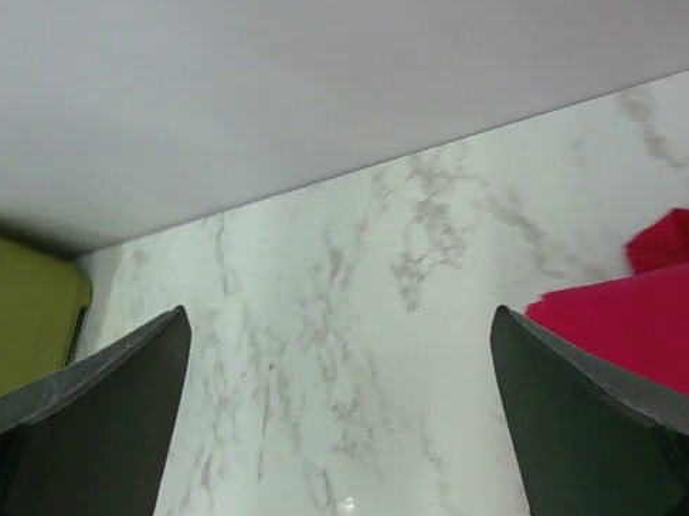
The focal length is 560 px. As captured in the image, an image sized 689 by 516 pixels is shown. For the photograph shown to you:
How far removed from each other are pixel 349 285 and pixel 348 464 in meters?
0.143

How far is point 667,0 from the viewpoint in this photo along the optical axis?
29.6 centimetres

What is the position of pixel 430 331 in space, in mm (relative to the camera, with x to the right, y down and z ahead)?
(63, 54, 411)

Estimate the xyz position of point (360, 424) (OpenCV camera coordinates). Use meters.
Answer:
(0.012, 0.128, 0.427)

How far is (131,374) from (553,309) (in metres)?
0.233

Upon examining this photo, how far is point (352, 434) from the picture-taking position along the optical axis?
429 millimetres

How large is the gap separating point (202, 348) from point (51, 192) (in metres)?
0.245

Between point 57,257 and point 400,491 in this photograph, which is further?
point 57,257

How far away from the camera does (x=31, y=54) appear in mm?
379

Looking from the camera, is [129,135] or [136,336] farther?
[129,135]

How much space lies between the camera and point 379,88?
0.391m

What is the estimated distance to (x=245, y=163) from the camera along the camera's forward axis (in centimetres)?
51.4

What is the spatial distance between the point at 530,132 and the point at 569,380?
33.9 centimetres

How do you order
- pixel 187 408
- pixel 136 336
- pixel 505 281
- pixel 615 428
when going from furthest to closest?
pixel 187 408
pixel 505 281
pixel 136 336
pixel 615 428

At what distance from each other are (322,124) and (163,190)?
0.232m

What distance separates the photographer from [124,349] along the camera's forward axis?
0.116 meters

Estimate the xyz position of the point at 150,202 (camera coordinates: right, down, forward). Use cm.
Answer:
(-21.7, -6.3, 62.1)

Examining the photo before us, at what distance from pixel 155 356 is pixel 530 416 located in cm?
8.4

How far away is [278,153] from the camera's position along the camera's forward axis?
0.491 meters

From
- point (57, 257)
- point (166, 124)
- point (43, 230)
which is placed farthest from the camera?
point (57, 257)

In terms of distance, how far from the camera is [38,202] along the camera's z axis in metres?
0.641

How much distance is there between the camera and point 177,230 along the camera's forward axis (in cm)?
67.3

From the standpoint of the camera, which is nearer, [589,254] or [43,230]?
[589,254]
